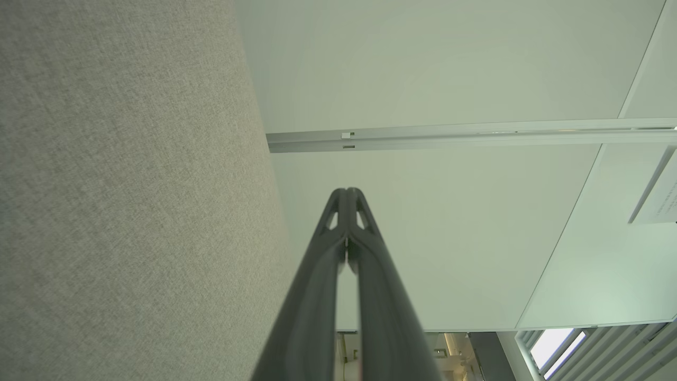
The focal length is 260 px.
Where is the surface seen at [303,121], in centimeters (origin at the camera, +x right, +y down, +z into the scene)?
(-9.2, -17.0, 69.5)

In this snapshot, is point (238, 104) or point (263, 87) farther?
point (263, 87)

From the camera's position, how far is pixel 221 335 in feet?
0.82

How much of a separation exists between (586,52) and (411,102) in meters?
0.40

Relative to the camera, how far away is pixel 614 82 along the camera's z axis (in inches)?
22.81

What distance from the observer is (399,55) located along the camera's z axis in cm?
57.0

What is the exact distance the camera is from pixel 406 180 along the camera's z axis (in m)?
0.76

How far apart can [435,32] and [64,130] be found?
61.5 cm

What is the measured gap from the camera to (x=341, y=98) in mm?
643

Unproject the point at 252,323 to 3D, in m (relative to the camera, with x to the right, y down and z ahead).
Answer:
(-0.106, 0.173, 0.319)

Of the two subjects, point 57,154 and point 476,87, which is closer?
point 57,154

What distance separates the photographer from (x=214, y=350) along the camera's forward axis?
0.780ft

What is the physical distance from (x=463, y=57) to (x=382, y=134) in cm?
25.0

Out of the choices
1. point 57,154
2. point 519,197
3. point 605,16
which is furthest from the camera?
point 519,197

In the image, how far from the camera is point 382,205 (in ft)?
2.69

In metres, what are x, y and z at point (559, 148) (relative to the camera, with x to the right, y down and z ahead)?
(0.589, -0.097, 0.668)

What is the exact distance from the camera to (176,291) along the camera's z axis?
19.3 cm

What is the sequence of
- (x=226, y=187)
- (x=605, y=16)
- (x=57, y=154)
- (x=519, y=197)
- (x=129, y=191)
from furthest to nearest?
(x=519, y=197), (x=605, y=16), (x=226, y=187), (x=129, y=191), (x=57, y=154)

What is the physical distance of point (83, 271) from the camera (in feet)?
0.42

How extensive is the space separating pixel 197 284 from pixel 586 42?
2.757 feet

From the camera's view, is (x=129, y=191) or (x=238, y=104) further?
(x=238, y=104)

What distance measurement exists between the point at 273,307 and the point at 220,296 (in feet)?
0.55

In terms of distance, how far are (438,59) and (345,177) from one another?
1.283 ft
